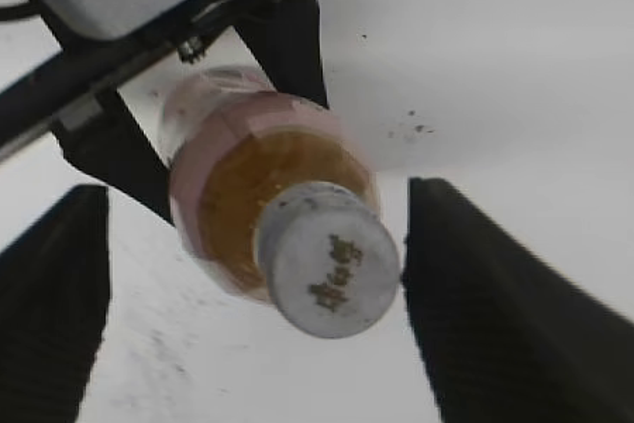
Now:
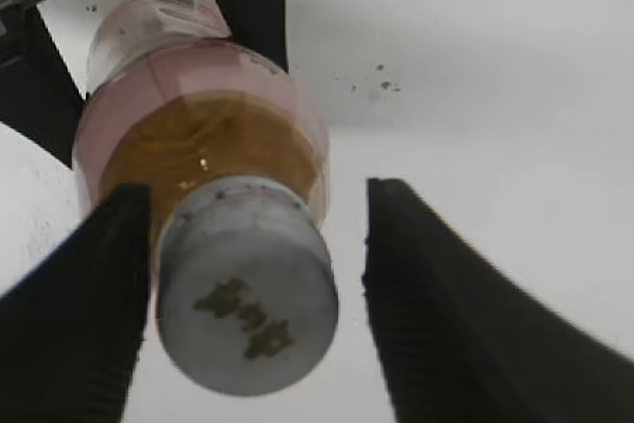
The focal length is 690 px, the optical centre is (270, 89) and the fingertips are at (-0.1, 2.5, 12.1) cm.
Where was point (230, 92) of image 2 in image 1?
[288, 126]
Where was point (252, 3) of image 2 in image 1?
[294, 61]
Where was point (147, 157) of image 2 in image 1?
[230, 185]
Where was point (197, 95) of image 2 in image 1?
[263, 131]
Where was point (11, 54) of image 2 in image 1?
[111, 125]
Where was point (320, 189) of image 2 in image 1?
[371, 197]
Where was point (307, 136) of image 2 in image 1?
[355, 154]
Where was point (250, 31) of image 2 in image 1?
[294, 85]
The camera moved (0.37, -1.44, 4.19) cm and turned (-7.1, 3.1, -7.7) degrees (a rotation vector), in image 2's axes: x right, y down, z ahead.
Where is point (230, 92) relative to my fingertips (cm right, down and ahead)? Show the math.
In image 1: (288, 126)
Lens distortion: small
With the camera's turn undone = (288, 126) rotated by (7.1, -3.1, 7.7) degrees = (251, 40)
Parallax in y = 40 − 92 = -52 px
Pixels from centre = 40 − 89 = -49 px
Depth = (focal length × move down − pixels from centre × move ahead) ÷ parallax = (690 × (-1.44) − (-49) × 4.19) ÷ (-52) = (-993.6 − (-205.31)) ÷ (-52) = -788.29 ÷ (-52) = 15.2 cm
Right of the camera = (x − centre x) × depth ÷ focal length = (230 − 270) × 15.2 ÷ 690 = -0.9 cm
Down from the camera = (y − centre y) × depth ÷ focal length = (92 − 89) × 15.2 ÷ 690 = 0.1 cm
Offset = (right, down, depth) − fingertips = (-0.9, 0.1, 15.2) − (-0.1, 2.5, 12.1) = (-0.8, -2.4, 3.1) cm
Would the fingertips close on that exact spot? no
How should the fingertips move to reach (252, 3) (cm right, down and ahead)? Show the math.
In image 1: (294, 61)
Lens distortion: small
With the camera's turn undone = (294, 61) rotated by (7.1, -3.1, 7.7) degrees = (266, -24)
Parallax in y = -24 − 3 = -27 px
Pixels from centre = -24 − 89 = -113 px
Depth = (focal length × move down − pixels from centre × move ahead) ÷ parallax = (690 × (-1.44) − (-113) × 4.19) ÷ (-27) = (-993.6 − (-473.47)) ÷ (-27) = -520.13 ÷ (-27) = 19.3 cm
Right of the camera = (x − centre x) × depth ÷ focal length = (252 − 270) × 19.3 ÷ 690 = -0.5 cm
Down from the camera = (y − centre y) × depth ÷ focal length = (3 − 89) × 19.3 ÷ 690 = -2.4 cm
Offset = (right, down, depth) − fingertips = (-0.5, -2.4, 19.3) − (-0.1, 2.5, 12.1) = (-0.4, -4.9, 7.2) cm
Would the fingertips close on that exact spot? no
